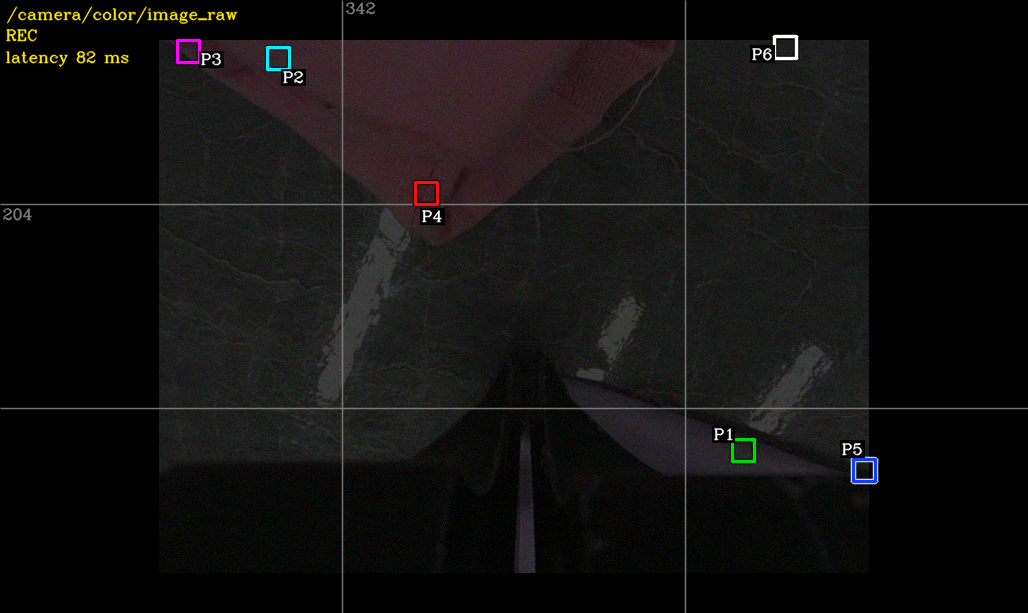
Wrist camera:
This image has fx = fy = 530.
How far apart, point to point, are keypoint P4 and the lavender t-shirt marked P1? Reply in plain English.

Close to 122 millimeters.

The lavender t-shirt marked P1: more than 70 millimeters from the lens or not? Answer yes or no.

yes

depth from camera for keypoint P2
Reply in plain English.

Somewhere near 97 millimeters.

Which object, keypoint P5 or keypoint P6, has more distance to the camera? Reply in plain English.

Keypoint P5 is more distant.

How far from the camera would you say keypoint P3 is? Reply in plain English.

It's 118 millimeters away.

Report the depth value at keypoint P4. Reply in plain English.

Keypoint P4 sits about 119 millimeters away.

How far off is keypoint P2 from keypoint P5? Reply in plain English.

My estimate is 199 millimeters.

